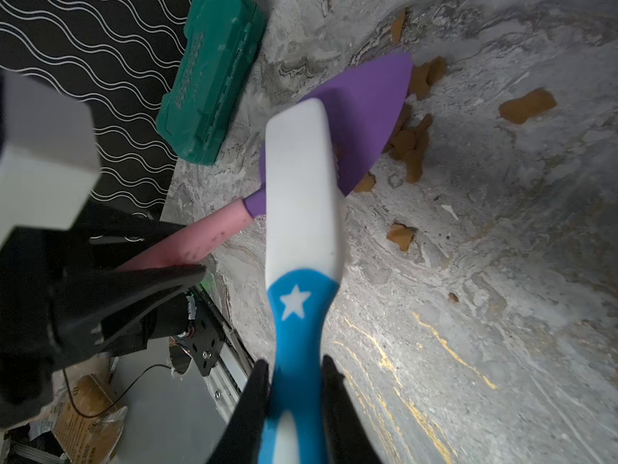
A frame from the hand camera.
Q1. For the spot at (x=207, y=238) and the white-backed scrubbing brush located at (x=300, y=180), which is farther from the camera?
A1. spot at (x=207, y=238)

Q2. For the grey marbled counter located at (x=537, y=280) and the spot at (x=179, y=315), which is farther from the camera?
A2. spot at (x=179, y=315)

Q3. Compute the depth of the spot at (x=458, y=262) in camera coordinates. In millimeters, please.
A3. 200

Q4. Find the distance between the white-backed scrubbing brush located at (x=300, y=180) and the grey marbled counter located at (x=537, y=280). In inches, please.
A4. 7

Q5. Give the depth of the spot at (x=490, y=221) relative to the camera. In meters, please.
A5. 0.19

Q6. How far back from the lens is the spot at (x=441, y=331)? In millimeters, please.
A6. 202

